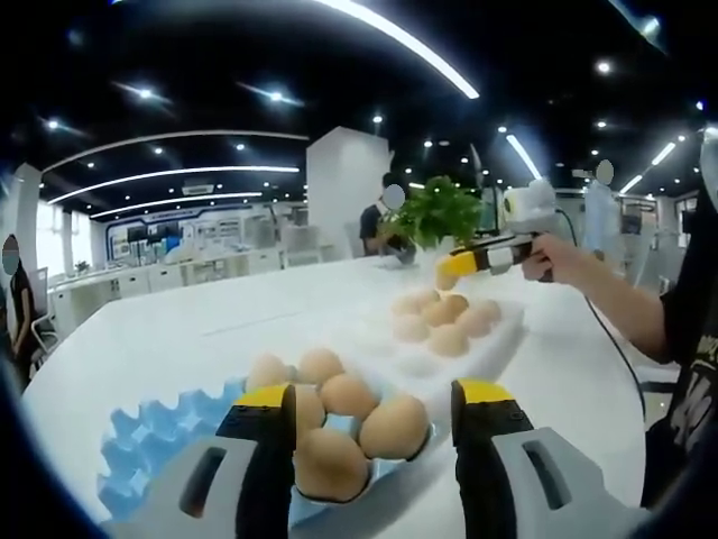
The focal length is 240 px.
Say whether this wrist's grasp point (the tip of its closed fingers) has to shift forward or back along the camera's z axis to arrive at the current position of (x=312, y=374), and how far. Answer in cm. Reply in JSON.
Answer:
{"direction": "forward", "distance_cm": 5.6}

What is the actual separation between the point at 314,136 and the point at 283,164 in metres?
1.25

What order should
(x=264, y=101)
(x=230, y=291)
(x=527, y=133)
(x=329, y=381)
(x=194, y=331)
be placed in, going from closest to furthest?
(x=329, y=381) → (x=194, y=331) → (x=230, y=291) → (x=264, y=101) → (x=527, y=133)

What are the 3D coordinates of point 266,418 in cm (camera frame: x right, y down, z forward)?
(-3.9, 5.5, 7.2)

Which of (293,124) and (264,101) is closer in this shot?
(264,101)

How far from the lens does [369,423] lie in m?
0.12

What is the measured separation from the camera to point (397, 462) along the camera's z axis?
0.10 metres

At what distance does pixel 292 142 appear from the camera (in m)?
3.85

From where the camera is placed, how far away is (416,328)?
10.40 inches

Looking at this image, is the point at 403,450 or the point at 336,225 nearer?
the point at 403,450

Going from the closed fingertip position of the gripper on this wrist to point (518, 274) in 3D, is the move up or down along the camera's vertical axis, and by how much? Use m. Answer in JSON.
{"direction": "up", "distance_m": 0.048}

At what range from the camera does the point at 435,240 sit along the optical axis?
0.76m

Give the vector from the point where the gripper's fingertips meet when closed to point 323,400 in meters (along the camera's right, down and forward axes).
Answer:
(-0.028, 0.035, 0.018)

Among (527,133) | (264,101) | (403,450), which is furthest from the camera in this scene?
(527,133)

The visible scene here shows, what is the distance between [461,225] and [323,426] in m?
0.75

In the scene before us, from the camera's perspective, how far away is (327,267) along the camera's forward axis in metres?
1.01

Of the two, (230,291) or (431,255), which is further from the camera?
(431,255)

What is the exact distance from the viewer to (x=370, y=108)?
3009 millimetres

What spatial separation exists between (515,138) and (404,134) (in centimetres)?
206.9

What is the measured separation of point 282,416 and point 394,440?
0.233ft

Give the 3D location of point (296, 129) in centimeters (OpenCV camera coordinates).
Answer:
(-123.2, -246.9, 341.8)

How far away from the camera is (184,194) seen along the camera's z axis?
440.5 cm

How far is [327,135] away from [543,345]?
397.5cm

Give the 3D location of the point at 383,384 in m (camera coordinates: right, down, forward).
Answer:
(0.012, 0.090, 0.180)

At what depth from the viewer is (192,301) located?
55.1 cm

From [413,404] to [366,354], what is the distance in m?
0.11

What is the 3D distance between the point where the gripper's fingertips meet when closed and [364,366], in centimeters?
9.2
